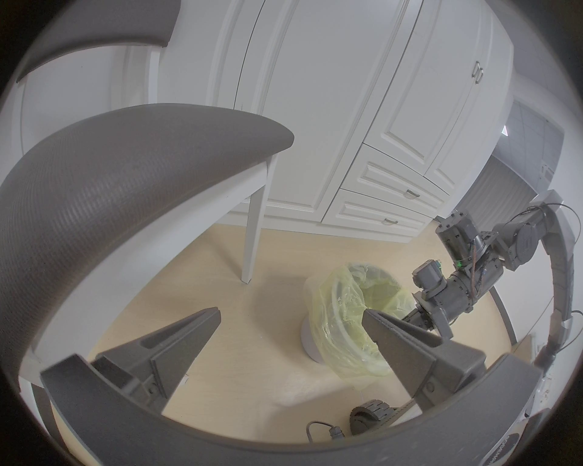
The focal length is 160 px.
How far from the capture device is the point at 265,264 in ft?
1.814

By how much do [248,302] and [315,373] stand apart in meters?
0.280

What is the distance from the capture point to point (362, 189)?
0.581m

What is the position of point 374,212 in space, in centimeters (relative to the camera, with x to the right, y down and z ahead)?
(39.3, -10.0, 68.9)

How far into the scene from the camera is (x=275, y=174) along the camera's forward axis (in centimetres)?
49.5

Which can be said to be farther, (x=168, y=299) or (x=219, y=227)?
(x=219, y=227)

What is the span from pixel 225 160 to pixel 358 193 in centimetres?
60.6

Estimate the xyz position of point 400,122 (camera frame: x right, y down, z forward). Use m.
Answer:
(0.370, -0.375, 0.392)

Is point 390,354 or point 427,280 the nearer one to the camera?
point 390,354

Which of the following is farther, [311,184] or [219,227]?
[219,227]

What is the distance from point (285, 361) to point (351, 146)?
2.178ft

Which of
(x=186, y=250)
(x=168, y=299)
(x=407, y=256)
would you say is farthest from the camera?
(x=407, y=256)

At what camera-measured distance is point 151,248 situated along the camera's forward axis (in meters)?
0.084

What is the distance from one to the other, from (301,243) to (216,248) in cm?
34.5

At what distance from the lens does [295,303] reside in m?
0.478

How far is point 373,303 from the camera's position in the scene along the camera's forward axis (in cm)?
36.3

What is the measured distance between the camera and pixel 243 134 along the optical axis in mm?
115

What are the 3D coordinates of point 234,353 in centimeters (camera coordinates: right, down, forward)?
(-14.2, 30.5, 32.7)

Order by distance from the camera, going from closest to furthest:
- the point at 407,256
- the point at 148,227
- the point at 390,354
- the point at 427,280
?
the point at 390,354, the point at 148,227, the point at 427,280, the point at 407,256

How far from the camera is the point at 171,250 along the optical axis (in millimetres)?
103

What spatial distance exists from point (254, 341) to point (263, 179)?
399mm

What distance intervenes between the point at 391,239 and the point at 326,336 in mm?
903

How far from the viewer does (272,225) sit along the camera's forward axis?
670 mm
